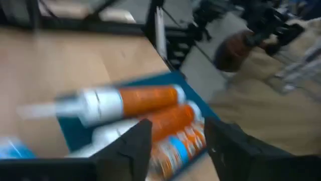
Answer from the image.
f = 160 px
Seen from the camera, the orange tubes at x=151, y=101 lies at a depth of 26cm.
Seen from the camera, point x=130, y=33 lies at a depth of 53cm.
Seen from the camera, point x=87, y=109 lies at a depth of 20cm.
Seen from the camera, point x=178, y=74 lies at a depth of 35cm.
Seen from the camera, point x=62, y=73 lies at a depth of 33cm.
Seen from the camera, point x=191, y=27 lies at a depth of 69cm.
